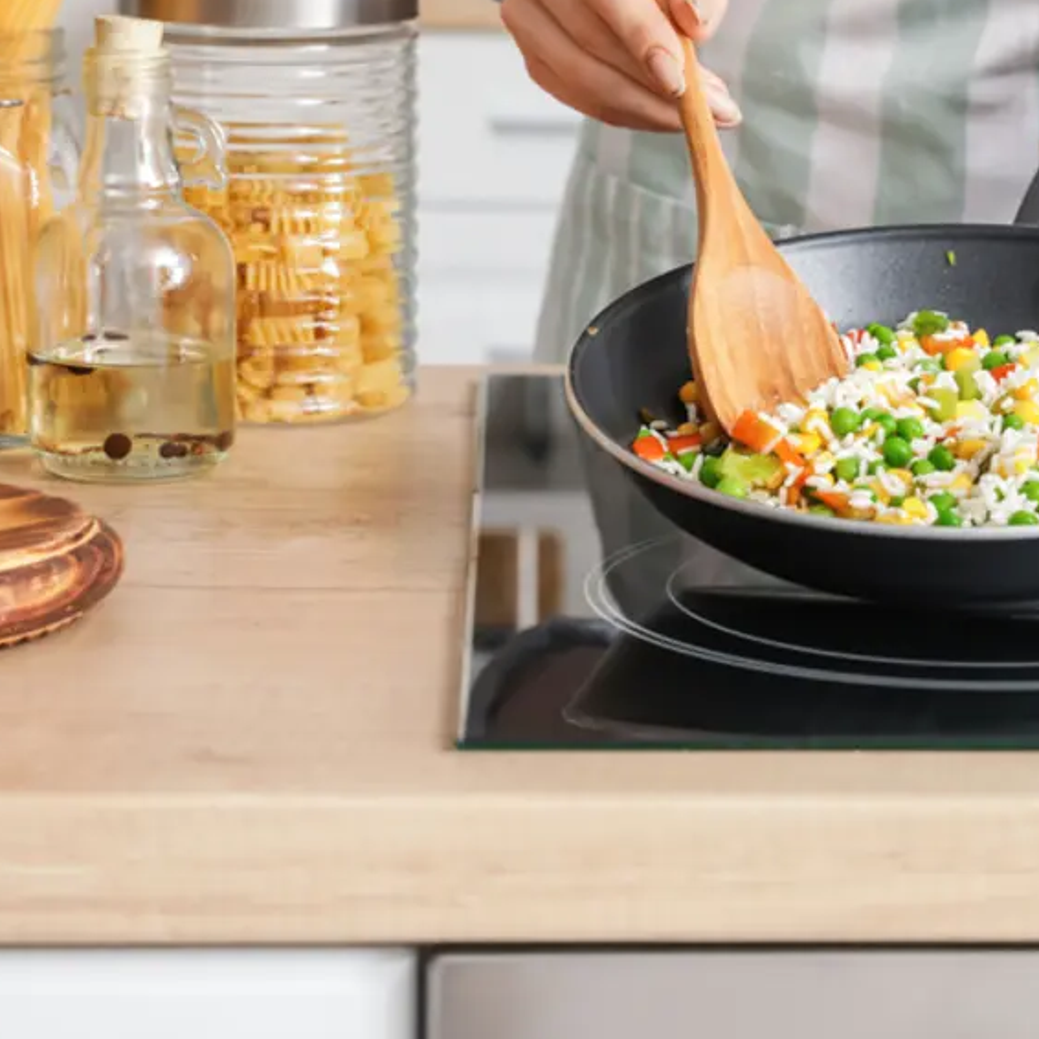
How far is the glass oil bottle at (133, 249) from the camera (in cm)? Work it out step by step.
Edge pixels: (130, 17), (130, 479)
True span ≈ 19.3 cm
Span in the image = 479 - 17 = 462 px
Focal length ≈ 2490 px
Distance = focal length · true span / span in the image = 2490 · 19.3 / 462 = 104.0 cm
